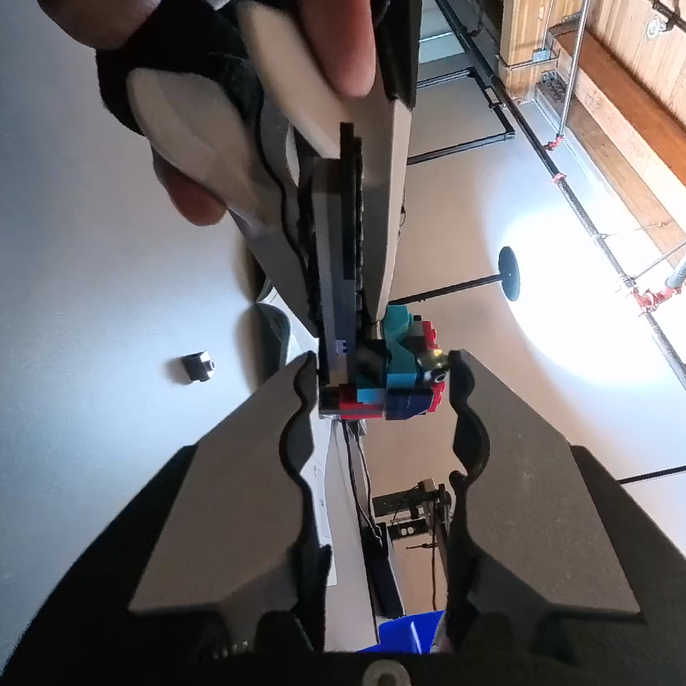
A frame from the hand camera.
Depth estimate for the spot at (464,130), please.
[A] 452.3cm
[B] 646.0cm
[C] 316.7cm
A
Nearer to camera: the spot at (609,482), or the spot at (405,213)?
[A] the spot at (609,482)
[B] the spot at (405,213)
A
which one closer to camera, the spot at (403,331) or the spot at (464,420)?
[A] the spot at (403,331)
[B] the spot at (464,420)
B
From where the camera is, is the spot at (673,286) the more distant one compared to the spot at (478,422)?
[A] No
[B] Yes
B
Please estimate how far the spot at (464,130) lies from the spot at (405,213).
[A] 184.0cm
[B] 120.7cm
B
Find the distance between the spot at (403,331) and the spot at (464,420).
[A] 13.7cm
[B] 8.9cm
[C] 5.8cm
[D] 3.8cm
C
